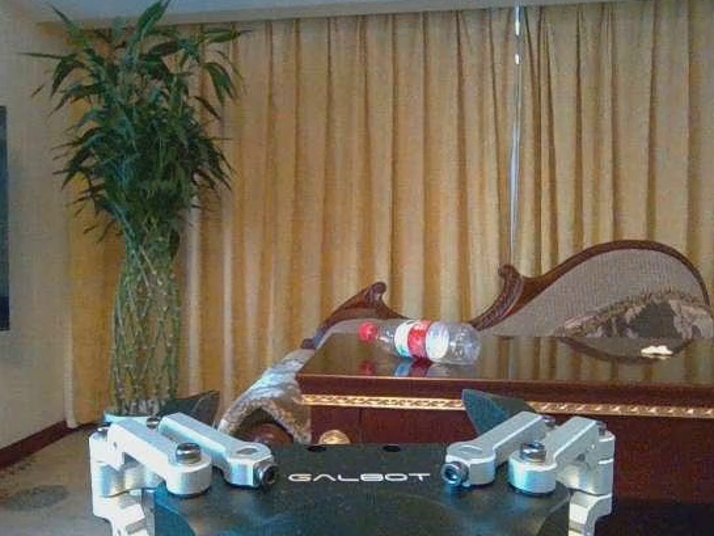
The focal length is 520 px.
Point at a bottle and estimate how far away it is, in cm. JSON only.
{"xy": [440, 342], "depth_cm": 77.4}
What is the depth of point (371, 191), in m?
2.803
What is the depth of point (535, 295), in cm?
222.2
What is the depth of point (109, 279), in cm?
298.0
